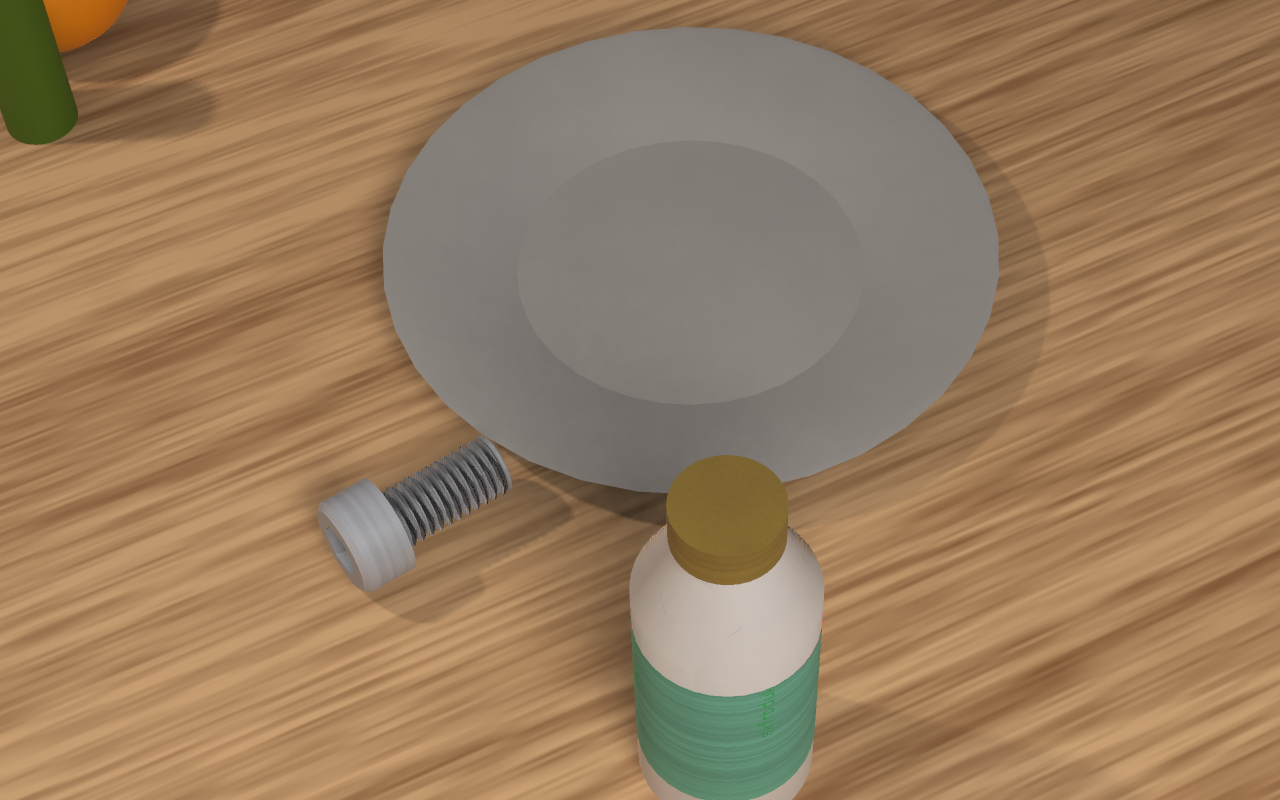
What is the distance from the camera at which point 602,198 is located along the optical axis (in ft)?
2.550

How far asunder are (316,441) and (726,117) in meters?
0.188

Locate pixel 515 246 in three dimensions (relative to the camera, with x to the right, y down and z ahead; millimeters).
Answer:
(-42, -52, 764)

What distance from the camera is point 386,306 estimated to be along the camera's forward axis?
2.480ft

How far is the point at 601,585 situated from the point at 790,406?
0.279 feet

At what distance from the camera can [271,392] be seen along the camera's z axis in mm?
735

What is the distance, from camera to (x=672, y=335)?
0.740 meters

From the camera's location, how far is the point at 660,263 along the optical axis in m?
0.759

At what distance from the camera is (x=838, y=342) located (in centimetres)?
73.6

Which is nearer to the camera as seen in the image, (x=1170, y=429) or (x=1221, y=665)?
(x=1221, y=665)

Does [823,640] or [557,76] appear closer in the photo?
[823,640]

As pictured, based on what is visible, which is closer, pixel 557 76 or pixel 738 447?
pixel 738 447

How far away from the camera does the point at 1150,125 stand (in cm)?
79.7

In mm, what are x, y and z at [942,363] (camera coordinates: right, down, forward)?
(95, -12, 716)

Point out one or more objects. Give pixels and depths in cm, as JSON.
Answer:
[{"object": "bottle", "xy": [726, 639], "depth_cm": 56.5}]

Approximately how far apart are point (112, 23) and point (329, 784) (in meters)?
0.319

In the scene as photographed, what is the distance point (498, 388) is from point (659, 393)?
0.170 ft

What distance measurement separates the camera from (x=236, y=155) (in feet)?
2.623
